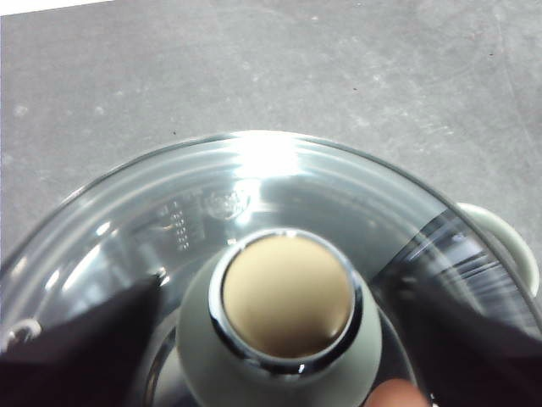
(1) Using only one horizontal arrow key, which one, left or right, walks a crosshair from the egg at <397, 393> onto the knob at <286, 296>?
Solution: left
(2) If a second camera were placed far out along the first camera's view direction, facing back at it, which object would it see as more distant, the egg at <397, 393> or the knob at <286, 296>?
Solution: the knob
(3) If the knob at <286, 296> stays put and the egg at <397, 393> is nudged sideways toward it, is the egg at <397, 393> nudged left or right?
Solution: left
